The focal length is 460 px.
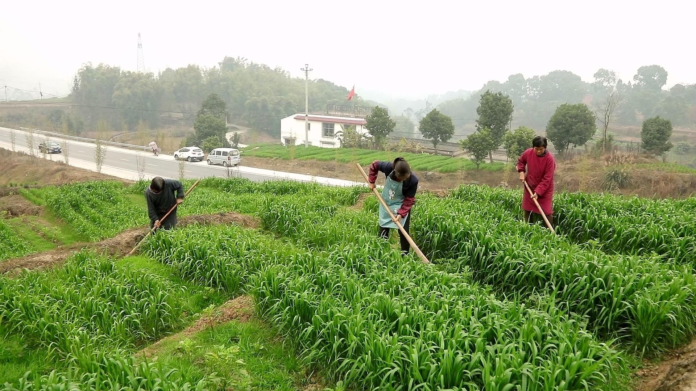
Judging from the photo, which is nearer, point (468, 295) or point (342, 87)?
point (468, 295)

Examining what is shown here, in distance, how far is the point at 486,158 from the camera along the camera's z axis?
23.3 m

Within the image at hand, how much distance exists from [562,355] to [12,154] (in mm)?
30323

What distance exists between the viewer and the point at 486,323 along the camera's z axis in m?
3.74

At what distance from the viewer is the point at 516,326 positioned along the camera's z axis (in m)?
3.65

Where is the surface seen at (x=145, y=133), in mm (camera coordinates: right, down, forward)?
(-15826, -4869, 36062)

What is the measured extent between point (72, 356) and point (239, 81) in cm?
5811

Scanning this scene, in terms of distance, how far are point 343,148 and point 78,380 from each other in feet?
90.0

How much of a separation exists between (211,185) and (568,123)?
15.8 m

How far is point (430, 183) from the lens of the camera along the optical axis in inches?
839

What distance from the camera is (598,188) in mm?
16312

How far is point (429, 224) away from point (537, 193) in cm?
169

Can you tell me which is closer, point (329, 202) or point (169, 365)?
point (169, 365)

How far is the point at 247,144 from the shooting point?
4038 cm

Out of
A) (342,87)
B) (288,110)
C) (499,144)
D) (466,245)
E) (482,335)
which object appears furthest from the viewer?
(342,87)

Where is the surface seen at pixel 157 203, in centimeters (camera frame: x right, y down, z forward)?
(-286, 12, 692)

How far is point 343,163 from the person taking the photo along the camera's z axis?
86.6ft

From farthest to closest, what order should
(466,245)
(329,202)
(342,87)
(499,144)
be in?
(342,87)
(499,144)
(329,202)
(466,245)

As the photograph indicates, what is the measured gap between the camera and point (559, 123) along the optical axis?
21.0 meters

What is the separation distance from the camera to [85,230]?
935 cm

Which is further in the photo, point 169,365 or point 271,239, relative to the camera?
point 271,239

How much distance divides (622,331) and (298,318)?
2987 mm

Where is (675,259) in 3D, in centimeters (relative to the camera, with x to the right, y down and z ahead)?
(376, 73, 530)
